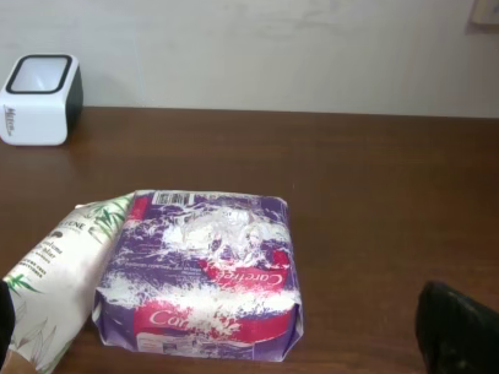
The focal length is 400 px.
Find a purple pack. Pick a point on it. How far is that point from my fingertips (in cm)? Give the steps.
Where the fingertips would meet: pixel (207, 302), depth ≈ 9.5 cm
Purple pack: pixel (196, 294), depth ≈ 24.1 cm
Ahead = object depth - fingertip depth = 24.1 - 9.5 = 14.6 cm
Right of the fingertips ≈ -0.7 cm
Down from the fingertips ≈ 4.9 cm
Total distance = √(ahead² + right² + down²) = √(14.6² + (-0.7)² + 4.9²) = 15.4 cm
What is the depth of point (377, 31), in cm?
56.1
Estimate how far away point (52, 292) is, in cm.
27.2
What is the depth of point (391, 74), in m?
0.591
